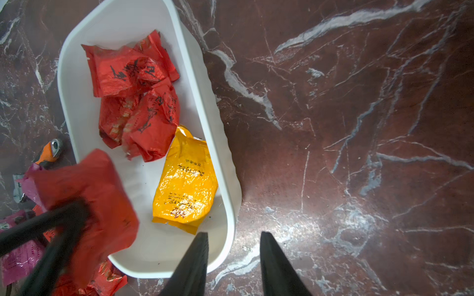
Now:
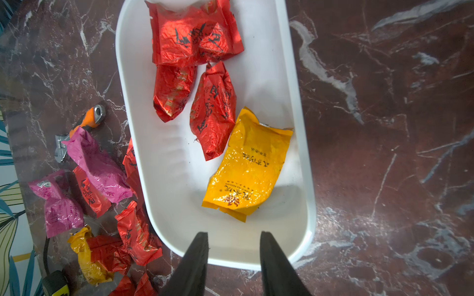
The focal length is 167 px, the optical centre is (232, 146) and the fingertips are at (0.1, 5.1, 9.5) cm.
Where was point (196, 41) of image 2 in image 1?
[133, 74]
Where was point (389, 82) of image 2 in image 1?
[294, 93]
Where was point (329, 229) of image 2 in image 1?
[271, 227]
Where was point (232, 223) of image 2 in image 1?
[185, 237]
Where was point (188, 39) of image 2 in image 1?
[124, 73]
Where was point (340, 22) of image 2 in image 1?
[251, 49]
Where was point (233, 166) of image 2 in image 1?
[172, 178]
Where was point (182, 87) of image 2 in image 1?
[129, 114]
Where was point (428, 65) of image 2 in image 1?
[317, 78]
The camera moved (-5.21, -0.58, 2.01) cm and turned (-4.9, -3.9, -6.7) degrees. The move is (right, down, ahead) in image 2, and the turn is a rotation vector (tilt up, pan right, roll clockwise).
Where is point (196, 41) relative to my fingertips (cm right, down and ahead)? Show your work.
Same point in image 1: (133, 74)
Lens distortion: small
Without the rotation = (133, 74) rotated by (4.9, 3.9, 6.7) degrees = (154, 49)
Disparity in x = 154 - 196 = -42 px
Pixels from centre = 154 - 232 = -78 px
Depth = (focal length * move right - pixels from centre * move ahead) / disparity = (167 * (-5.21) - (-78) * 2.01) / (-42) = (-870.07 - (-156.78)) / (-42) = -713.29 / (-42) = 17.0 cm
Right of the camera: about -3.7 cm
Down from the camera: about -9.9 cm
From the fingertips = (right, down, depth) - fingertips = (-3.7, -9.9, 17.0) - (0.1, 5.1, 9.5) = (-3.8, -15.0, 7.5) cm
Between the fingers? no
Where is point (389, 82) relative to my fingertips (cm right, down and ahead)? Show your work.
Same point in image 1: (294, 93)
Lens distortion: small
Without the rotation = (294, 93) rotated by (4.9, 3.9, 6.7) degrees = (316, 84)
Disparity in x = 316 - 389 = -73 px
Pixels from centre = 316 - 232 = 84 px
Depth = (focal length * move right - pixels from centre * move ahead) / disparity = (167 * (-5.21) - 84 * 2.01) / (-73) = (-870.07 - 168.84) / (-73) = -1038.91 / (-73) = 14.2 cm
Right of the camera: about 13.4 cm
Down from the camera: about -5.0 cm
From the fingertips = (right, down, depth) - fingertips = (13.4, -5.0, 14.2) - (0.1, 5.1, 9.5) = (13.3, -10.1, 4.7) cm
Between the fingers? no
